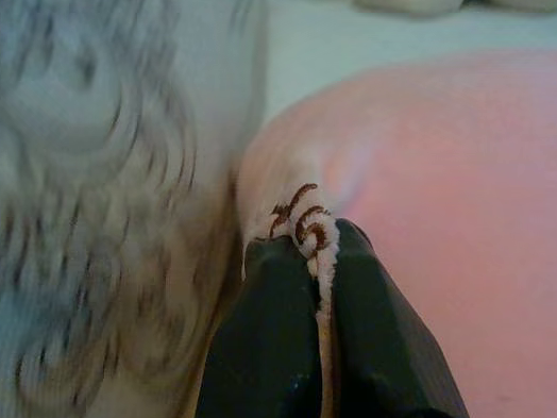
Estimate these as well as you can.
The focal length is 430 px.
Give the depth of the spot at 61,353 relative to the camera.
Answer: 12.1 cm from the camera.
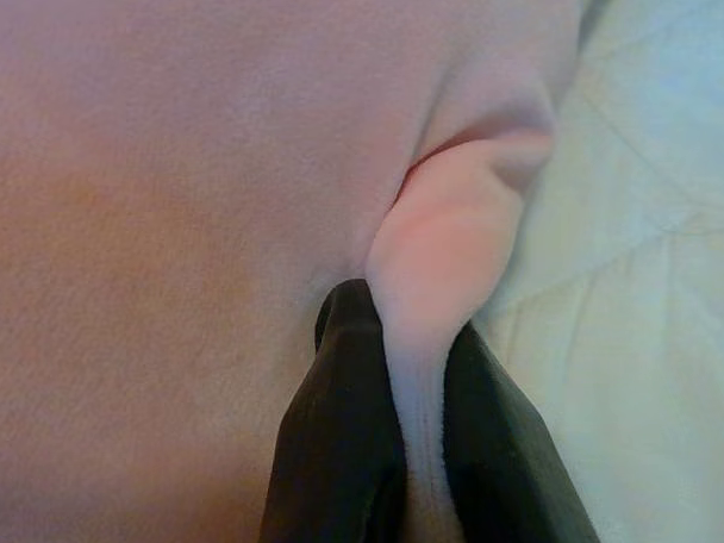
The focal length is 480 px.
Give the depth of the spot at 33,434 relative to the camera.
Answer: 6.8 cm from the camera.
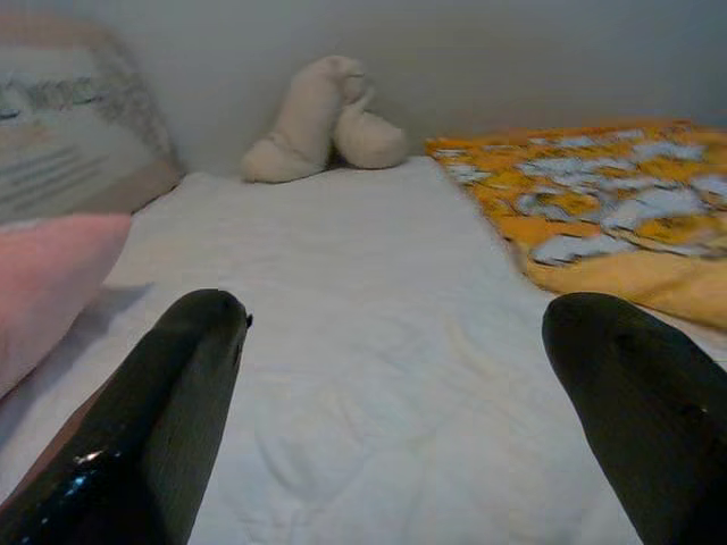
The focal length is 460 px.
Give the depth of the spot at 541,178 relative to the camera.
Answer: 96.9 cm from the camera.
